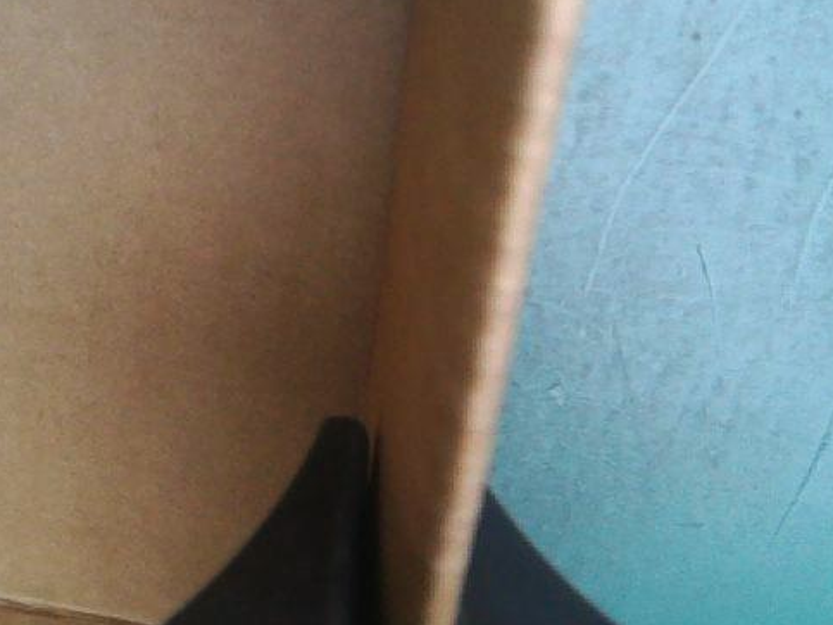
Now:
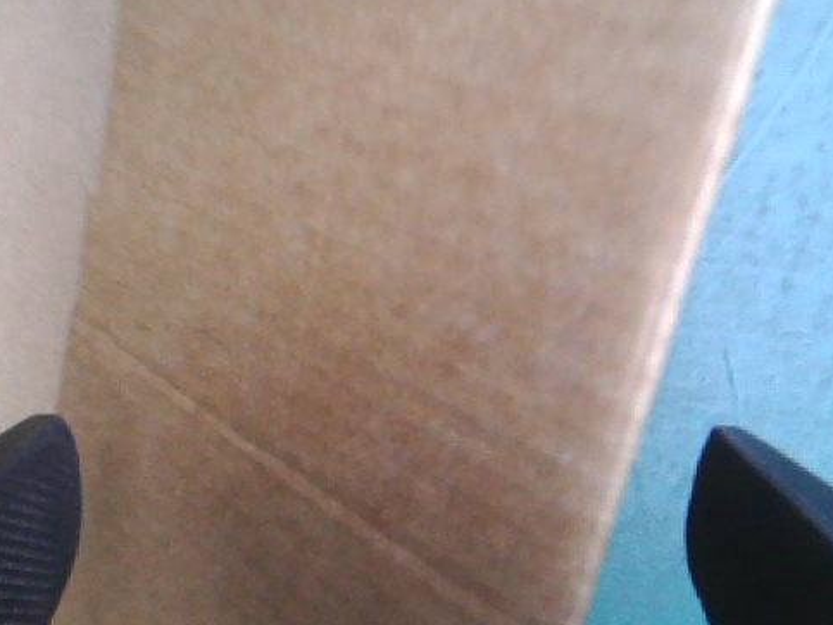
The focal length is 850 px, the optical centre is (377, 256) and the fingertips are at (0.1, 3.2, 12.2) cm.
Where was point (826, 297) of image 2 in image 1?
[786, 193]
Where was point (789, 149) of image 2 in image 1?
[744, 62]
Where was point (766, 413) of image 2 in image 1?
[738, 301]
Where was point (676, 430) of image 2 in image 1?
[658, 321]
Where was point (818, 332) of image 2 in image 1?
[780, 224]
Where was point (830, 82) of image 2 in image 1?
[776, 2]
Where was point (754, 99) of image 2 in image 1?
[712, 19]
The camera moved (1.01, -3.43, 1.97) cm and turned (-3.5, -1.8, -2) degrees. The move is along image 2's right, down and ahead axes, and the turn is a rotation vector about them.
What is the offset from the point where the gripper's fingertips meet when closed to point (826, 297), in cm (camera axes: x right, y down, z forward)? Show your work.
In image 1: (786, 193)
Lens distortion: small
Corrected for the turn = (786, 193) rotated by (3.5, 1.8, 2) degrees = (825, 154)
Shift in y = 154 − 297 = -143 px
Pixels from centre = 154 − 256 = -102 px
Depth = (focal length × move down − pixels from centre × move ahead) ÷ shift = (850 × (-3.43) − (-102) × 1.97) ÷ (-143) = (-2915.5 − (-200.94)) ÷ (-143) = -2714.56 ÷ (-143) = 19.0 cm
Right of the camera = (x − centre x) × depth ÷ focal length = (826 − 377) × 19.0 ÷ 850 = 10.0 cm
Down from the camera = (y − centre y) × depth ÷ focal length = (297 − 256) × 19.0 ÷ 850 = 0.9 cm
From the fingertips = (right, down, depth) − fingertips = (10.0, 0.9, 19.0) − (0.1, 3.2, 12.2) = (9.9, -2.3, 6.8) cm
Between the fingers? no
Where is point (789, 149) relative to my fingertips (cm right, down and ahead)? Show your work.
In image 1: (744, 62)
Lens distortion: small
Corrected for the turn = (744, 62) rotated by (3.5, 1.8, 2) degrees = (790, 17)
Shift in y = 17 − 149 = -132 px
Pixels from centre = 17 − 256 = -239 px
Depth = (focal length × move down − pixels from centre × move ahead) ÷ shift = (850 × (-3.43) − (-239) × 1.97) ÷ (-132) = (-2915.5 − (-470.83)) ÷ (-132) = -2444.67 ÷ (-132) = 18.5 cm
Right of the camera = (x − centre x) × depth ÷ focal length = (789 − 377) × 18.5 ÷ 850 = 9.0 cm
Down from the camera = (y − centre y) × depth ÷ focal length = (149 − 256) × 18.5 ÷ 850 = -2.3 cm
From the fingertips = (right, down, depth) − fingertips = (9.0, -2.3, 18.5) − (0.1, 3.2, 12.2) = (8.9, -5.5, 6.3) cm
Between the fingers? no
